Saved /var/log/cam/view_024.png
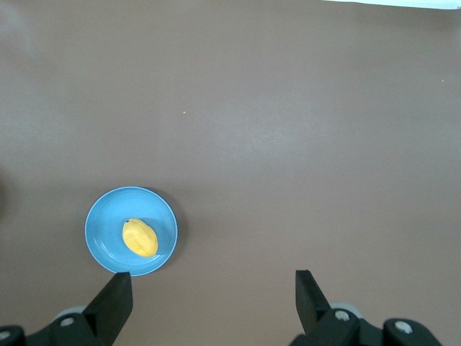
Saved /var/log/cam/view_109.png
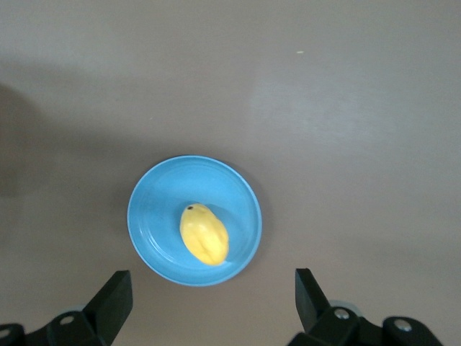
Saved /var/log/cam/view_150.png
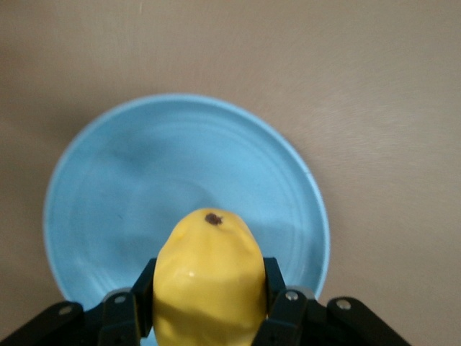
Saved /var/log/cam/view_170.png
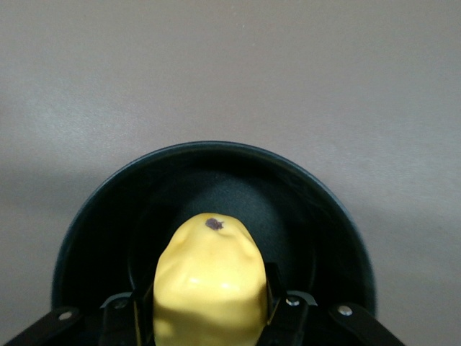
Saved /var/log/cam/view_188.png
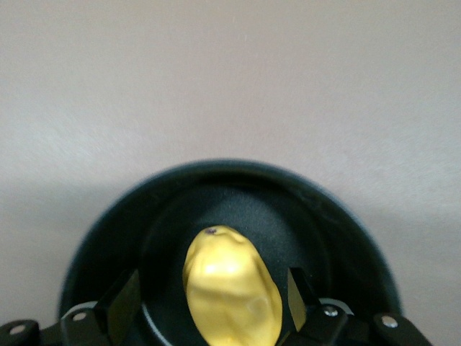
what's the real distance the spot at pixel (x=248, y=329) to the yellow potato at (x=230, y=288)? 27 mm
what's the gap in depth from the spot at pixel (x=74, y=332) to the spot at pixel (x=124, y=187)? 129 mm
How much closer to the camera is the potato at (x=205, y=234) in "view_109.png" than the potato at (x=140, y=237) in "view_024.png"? 200 mm
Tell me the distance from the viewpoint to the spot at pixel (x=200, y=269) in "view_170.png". 124 mm
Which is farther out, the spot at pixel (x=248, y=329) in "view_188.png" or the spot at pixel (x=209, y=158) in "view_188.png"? The spot at pixel (x=209, y=158) in "view_188.png"
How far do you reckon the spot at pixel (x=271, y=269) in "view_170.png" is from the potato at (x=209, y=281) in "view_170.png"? 38 mm
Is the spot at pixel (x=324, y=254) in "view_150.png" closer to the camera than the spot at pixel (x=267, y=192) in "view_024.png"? Yep
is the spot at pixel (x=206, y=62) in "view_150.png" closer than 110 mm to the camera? Nope
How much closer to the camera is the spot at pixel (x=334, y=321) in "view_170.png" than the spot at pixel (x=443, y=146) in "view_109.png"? 274 mm
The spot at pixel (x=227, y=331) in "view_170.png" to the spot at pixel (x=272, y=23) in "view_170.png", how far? 220 mm
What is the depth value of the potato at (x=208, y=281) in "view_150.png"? 127 mm
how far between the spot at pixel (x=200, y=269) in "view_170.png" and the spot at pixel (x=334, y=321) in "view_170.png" 58 mm
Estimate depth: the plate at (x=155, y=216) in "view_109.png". 427 mm
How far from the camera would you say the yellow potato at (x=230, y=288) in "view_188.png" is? 168 mm
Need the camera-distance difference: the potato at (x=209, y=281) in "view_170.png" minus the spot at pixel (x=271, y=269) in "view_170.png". -23 mm
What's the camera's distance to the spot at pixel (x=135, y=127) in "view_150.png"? 195 mm
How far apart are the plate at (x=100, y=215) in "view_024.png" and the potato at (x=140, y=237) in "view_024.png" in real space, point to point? 114 mm
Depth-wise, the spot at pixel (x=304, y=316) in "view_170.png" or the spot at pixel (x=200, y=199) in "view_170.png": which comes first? The spot at pixel (x=304, y=316) in "view_170.png"
